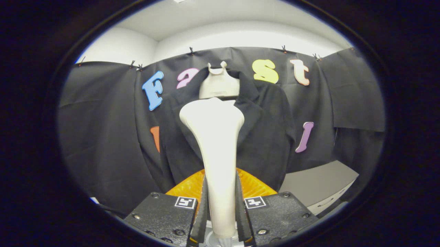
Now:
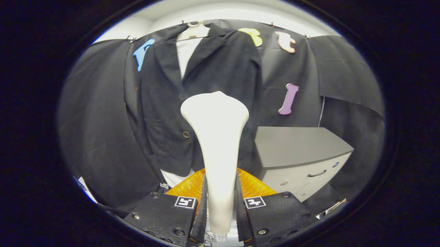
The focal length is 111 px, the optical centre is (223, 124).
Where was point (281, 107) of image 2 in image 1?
[297, 146]
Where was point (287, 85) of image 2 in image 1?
[304, 124]
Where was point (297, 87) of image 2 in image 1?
[313, 123]
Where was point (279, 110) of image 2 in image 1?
[296, 150]
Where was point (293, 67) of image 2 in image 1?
[308, 102]
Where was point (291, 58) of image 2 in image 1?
[306, 92]
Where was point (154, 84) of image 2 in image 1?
[184, 161]
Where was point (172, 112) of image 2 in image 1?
hidden
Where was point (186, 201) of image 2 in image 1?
on the gripper
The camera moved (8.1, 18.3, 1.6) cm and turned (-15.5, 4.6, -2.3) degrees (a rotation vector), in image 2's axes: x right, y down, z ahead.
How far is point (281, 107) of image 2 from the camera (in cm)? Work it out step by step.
In image 1: (297, 146)
Lens distortion: too large to triangulate
Estimated depth ≈ 79.8 cm
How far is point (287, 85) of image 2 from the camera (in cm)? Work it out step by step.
In image 1: (304, 124)
Lens distortion: too large to triangulate
Estimated depth ≈ 71.6 cm
